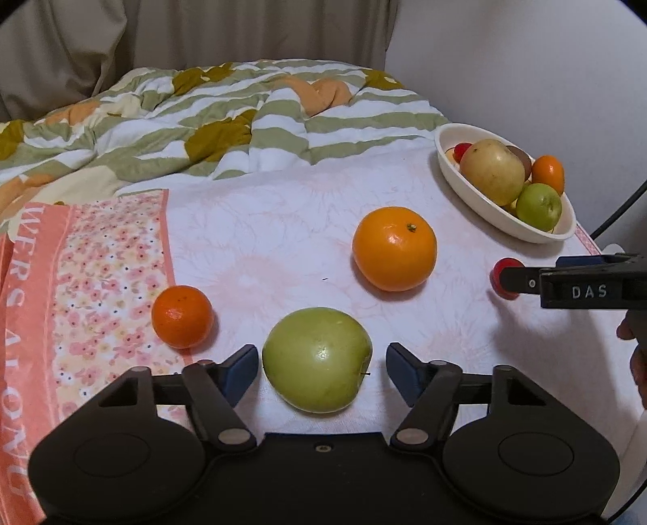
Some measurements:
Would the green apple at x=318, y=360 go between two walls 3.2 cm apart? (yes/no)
no
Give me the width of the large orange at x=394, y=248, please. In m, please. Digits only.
0.057
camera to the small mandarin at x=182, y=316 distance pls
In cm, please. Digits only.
15.0
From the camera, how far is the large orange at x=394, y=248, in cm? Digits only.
17.8
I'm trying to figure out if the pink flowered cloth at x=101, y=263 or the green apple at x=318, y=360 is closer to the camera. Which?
green apple
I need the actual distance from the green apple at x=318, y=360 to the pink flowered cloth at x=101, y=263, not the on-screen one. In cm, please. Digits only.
18.7
